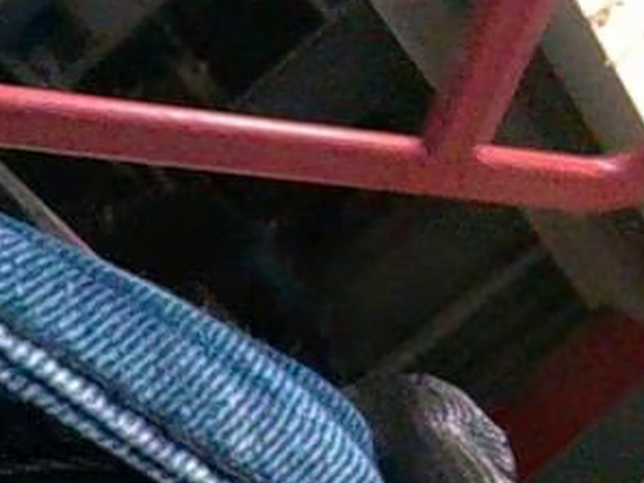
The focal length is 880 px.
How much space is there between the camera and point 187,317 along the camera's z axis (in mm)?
66

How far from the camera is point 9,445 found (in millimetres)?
72

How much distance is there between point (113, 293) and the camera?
64mm

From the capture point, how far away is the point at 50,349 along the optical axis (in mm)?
58

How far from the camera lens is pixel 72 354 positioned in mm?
59

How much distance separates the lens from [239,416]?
0.062m

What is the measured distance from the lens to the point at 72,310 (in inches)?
2.40
